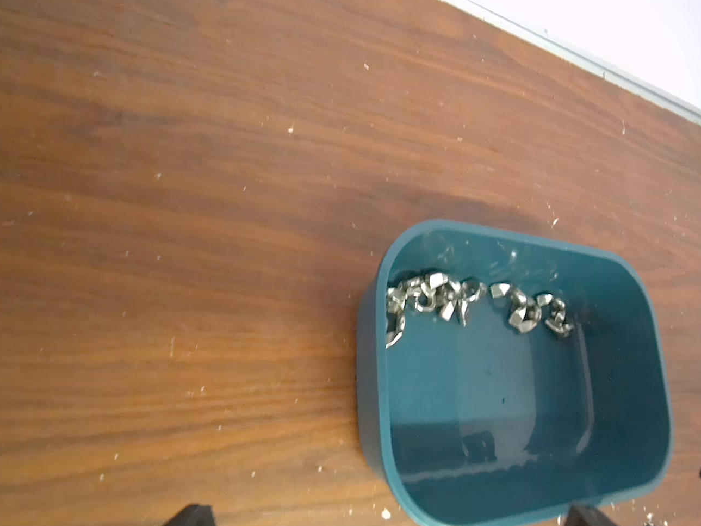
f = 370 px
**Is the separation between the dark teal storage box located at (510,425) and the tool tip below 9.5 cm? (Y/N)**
N

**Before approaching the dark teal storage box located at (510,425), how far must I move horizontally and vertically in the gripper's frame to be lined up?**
right 9.9 cm and down 12.4 cm

